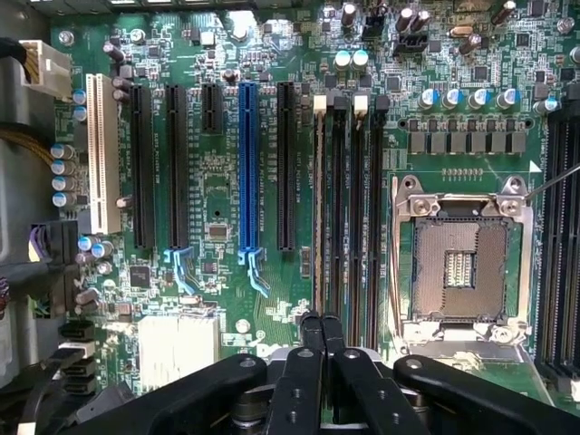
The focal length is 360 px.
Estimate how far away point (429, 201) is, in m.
0.19
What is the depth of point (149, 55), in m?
0.20
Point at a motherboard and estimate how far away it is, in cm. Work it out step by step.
Location: (278, 163)
Opposite edges: (58, 206), (549, 206)
Apparent span = 549 − 58 = 491 px
Physical span ≈ 27.1 cm
Depth = focal length × physical span ÷ apparent span = 360 × 27.1 ÷ 491 = 19.9 cm
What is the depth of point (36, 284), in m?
0.15
